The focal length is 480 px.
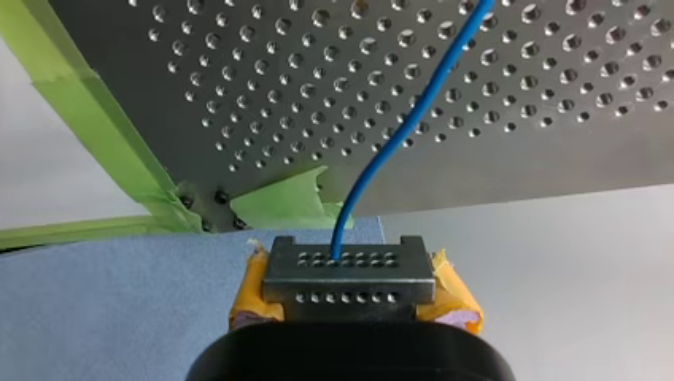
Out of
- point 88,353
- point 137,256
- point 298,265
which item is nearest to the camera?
point 298,265

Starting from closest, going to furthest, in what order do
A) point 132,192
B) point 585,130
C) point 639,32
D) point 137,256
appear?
point 639,32, point 585,130, point 132,192, point 137,256

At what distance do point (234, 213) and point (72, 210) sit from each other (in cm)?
13.9

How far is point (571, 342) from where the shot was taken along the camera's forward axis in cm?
54.9

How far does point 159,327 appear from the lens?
49.9 centimetres

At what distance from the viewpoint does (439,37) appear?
24.8 centimetres

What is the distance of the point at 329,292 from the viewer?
0.11 metres

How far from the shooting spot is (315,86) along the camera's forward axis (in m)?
0.28

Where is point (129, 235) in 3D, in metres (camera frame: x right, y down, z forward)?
(-0.183, 0.028, 0.419)

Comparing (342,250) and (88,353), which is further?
(88,353)

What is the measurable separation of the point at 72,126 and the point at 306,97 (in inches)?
6.24

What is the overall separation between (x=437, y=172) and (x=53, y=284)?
0.38 metres

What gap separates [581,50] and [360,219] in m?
0.20

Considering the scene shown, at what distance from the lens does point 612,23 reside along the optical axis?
0.23 metres

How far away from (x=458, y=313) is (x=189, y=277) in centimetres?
38.6

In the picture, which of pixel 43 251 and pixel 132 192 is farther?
pixel 43 251

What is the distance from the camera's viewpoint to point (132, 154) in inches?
13.01

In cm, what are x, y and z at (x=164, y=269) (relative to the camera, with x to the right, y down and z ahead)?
(-16.3, 6.1, 44.9)

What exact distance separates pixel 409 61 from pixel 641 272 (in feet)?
1.06

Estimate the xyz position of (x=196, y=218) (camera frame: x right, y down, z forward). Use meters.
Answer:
(-0.112, 0.011, 0.374)

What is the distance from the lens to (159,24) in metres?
0.25

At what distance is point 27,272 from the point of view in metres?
0.45

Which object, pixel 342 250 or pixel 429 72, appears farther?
pixel 429 72
